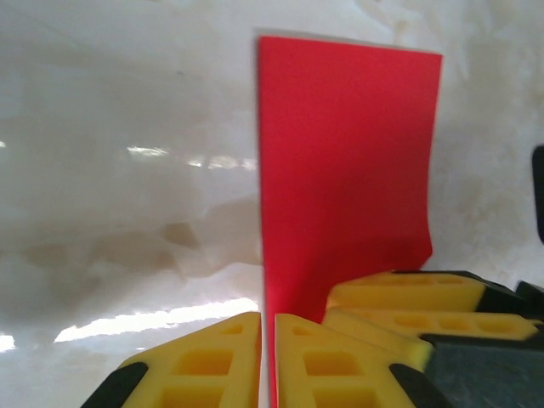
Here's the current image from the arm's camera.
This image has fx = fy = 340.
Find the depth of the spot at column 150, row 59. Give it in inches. 3.7
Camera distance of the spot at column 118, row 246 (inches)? 3.9
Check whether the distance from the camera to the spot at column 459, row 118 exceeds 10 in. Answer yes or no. No.
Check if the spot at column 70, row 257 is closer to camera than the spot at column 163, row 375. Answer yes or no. No.
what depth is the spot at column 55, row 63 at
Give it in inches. 3.3
